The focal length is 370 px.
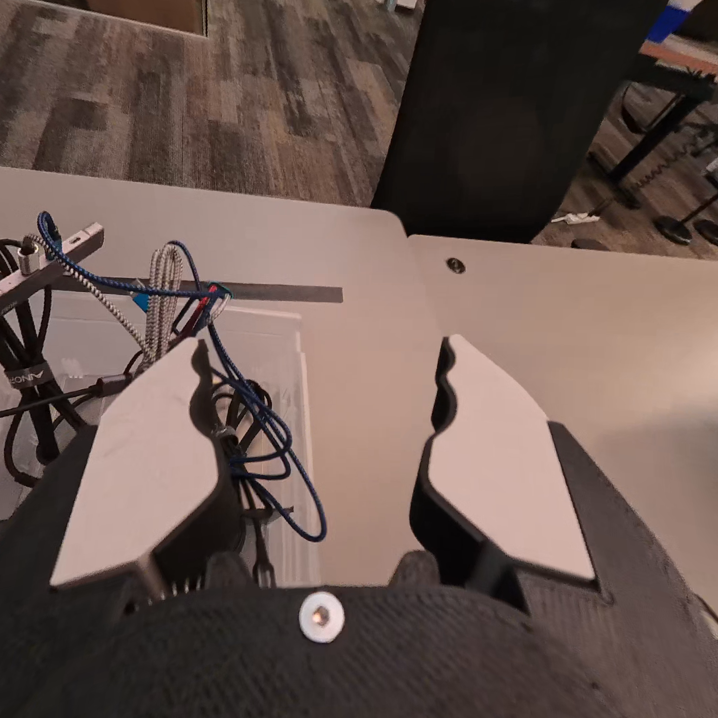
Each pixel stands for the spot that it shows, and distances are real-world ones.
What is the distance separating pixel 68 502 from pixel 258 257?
41.6 cm

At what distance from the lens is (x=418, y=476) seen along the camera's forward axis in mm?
78

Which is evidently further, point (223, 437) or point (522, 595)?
point (223, 437)

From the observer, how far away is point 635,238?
2370 millimetres

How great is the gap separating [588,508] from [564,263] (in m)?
0.748

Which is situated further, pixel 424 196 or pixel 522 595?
pixel 424 196

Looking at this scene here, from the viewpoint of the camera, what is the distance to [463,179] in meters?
0.720

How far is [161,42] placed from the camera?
6.247 feet

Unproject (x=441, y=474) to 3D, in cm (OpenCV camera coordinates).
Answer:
(1.6, 2.3, 7.7)

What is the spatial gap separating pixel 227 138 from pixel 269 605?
2.023 meters

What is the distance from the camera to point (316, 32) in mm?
2543

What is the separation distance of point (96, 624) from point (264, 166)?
187.8 cm

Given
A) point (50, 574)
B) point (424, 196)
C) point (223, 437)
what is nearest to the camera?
point (50, 574)

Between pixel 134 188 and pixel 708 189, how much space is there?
419.8 cm

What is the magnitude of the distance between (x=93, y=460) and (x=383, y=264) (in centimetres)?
47.4

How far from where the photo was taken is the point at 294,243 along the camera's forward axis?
47.9cm

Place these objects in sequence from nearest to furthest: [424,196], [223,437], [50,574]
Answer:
[50,574]
[223,437]
[424,196]

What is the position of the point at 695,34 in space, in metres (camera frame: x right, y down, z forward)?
(1.427, -1.391, 1.732)

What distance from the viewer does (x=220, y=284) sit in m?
0.410

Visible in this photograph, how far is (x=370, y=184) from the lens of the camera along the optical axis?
1.828 m

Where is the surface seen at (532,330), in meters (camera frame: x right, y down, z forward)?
(0.257, -0.042, 0.589)

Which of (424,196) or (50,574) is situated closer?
(50,574)

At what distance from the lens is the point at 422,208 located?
2.391ft
